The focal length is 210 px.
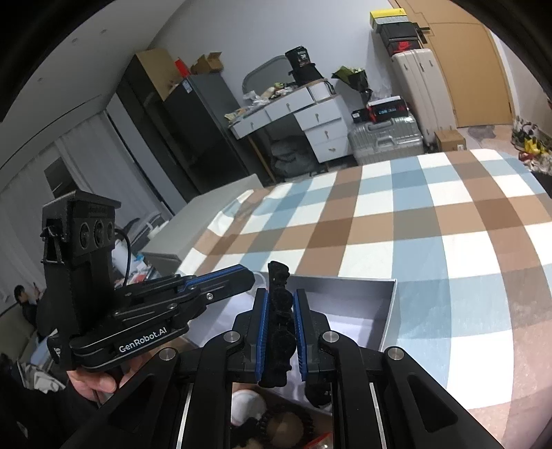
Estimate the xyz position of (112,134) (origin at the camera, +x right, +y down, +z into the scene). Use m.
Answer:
(-2.614, -1.631, 2.205)

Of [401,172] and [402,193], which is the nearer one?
[402,193]

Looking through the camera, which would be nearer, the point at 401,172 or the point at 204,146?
the point at 401,172

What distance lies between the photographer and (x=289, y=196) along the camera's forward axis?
0.500 metres

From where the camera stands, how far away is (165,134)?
2.082 metres

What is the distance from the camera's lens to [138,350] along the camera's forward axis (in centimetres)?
8.9

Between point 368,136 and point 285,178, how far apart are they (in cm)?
99.0

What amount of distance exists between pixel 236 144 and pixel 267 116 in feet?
1.598

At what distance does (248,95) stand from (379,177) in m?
1.690

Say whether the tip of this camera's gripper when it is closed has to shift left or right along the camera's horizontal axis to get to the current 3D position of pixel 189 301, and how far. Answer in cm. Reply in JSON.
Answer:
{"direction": "left", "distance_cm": 6.1}

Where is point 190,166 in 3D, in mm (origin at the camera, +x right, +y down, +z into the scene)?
(-1097, -880, 2299)

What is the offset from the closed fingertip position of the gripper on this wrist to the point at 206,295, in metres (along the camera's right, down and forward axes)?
(-0.054, 0.003, 0.010)

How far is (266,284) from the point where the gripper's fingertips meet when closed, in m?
0.093

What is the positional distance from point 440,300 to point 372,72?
1977 millimetres

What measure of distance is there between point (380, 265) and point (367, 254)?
2.6cm

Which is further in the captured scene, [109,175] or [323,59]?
[109,175]

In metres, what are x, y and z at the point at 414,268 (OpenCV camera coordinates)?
(0.142, 0.031, 0.194)

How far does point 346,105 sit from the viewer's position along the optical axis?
59.13 inches

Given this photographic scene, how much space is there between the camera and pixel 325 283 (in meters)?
0.169

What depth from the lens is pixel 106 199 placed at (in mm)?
135

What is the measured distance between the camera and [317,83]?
4.045 feet

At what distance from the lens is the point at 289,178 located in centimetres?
193.5

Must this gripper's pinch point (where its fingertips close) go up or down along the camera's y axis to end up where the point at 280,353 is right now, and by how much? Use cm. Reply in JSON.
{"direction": "down", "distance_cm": 1.9}

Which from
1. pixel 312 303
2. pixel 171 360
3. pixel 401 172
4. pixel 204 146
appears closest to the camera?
pixel 171 360

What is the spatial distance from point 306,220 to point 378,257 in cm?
17.0

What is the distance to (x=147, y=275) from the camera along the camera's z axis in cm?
82.9

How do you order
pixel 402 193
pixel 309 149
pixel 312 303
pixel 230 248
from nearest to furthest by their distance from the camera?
pixel 312 303 → pixel 402 193 → pixel 230 248 → pixel 309 149
